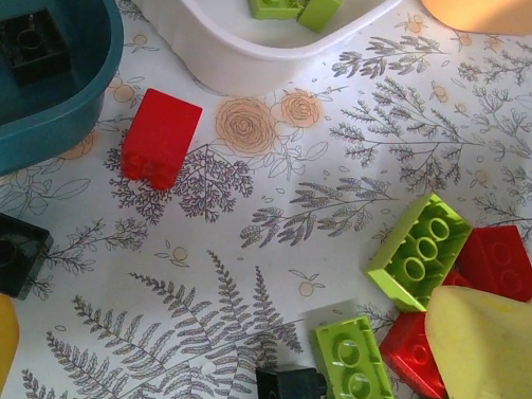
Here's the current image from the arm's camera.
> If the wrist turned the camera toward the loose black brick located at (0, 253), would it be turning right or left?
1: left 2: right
1: left
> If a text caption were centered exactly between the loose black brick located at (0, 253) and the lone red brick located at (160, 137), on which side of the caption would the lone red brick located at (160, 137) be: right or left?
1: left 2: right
2: right
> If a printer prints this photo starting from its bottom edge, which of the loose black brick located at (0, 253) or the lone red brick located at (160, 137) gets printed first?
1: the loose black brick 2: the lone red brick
1: the loose black brick
